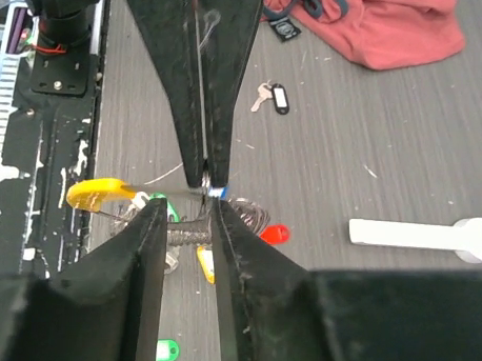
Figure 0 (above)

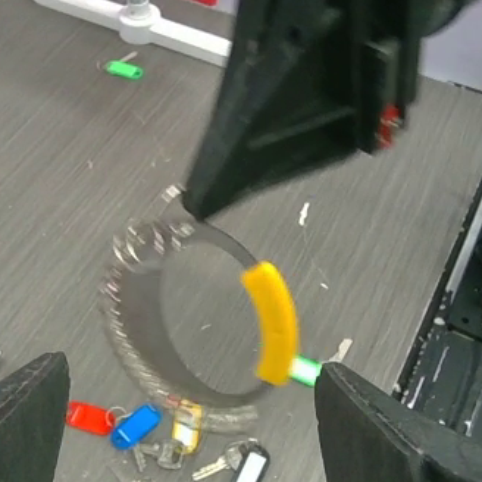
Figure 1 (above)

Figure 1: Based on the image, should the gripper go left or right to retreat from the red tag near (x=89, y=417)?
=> right
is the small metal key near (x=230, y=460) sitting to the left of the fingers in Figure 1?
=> no
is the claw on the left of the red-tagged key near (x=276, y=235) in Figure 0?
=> yes
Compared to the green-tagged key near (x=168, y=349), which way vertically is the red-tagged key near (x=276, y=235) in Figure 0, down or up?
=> up
